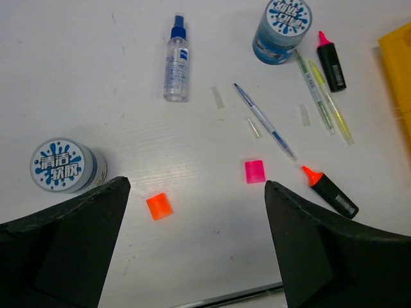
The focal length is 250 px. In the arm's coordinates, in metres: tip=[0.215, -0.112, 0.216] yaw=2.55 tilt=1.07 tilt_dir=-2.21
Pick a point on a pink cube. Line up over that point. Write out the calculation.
Pink cube: at (255, 171)
Going straight down, the gripper lands at: (190, 195)
Gap right in the picture: about 0.090 m
Gap up in the picture: about 0.034 m
Picture right, in the arm's axes = (cos(yaw), sin(yaw)) = (cos(2.55), sin(2.55)) = (-0.830, 0.558)
Picture up, in the arm's axes = (-sin(yaw), cos(yaw)) = (-0.558, -0.830)
Move = gap right * picture right + gap up * picture up = 0.090 * (-0.830, 0.558) + 0.034 * (-0.558, -0.830) = (-0.094, 0.022) m
Target = tip + move = (0.215, -0.112) + (-0.094, 0.022) = (0.121, -0.090) m
Length of the move = sqrt((-0.094)^2 + 0.022^2) = 0.097 m
Lined up before the move (within 0.02 m)? 0.097 >= 0.02, so no
